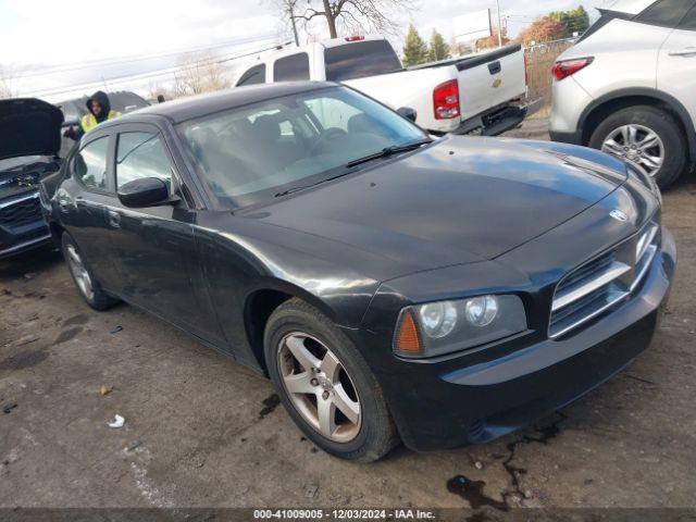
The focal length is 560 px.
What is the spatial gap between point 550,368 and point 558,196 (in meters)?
0.85

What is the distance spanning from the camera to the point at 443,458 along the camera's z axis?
2.52m

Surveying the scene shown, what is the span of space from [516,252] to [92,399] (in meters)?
2.87

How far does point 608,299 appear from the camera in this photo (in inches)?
89.8

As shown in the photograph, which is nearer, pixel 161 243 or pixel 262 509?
pixel 262 509

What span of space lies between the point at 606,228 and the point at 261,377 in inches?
85.3

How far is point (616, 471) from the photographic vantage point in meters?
2.26

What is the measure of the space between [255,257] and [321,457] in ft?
3.30

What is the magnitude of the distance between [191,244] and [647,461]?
7.60 ft

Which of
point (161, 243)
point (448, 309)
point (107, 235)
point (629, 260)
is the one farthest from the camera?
point (107, 235)

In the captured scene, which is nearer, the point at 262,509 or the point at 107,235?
the point at 262,509

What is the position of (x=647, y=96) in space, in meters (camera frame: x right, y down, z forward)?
(2.66, -1.46, 5.00)

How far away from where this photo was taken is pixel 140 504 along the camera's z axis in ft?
8.46

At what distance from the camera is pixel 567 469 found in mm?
2314

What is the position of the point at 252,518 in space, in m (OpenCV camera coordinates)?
(-0.40, 1.09, 2.38)

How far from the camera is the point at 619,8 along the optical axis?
5.27m

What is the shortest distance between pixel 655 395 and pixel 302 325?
1.69 m

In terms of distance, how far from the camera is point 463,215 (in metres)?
2.42

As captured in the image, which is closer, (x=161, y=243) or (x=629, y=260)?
(x=629, y=260)

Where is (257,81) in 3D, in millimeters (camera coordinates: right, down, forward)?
(-1467, -2908, 9102)

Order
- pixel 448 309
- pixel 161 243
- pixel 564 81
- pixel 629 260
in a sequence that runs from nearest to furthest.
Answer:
pixel 448 309 < pixel 629 260 < pixel 161 243 < pixel 564 81

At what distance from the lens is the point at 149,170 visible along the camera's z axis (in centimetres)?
342

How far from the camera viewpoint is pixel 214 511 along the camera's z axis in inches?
96.4
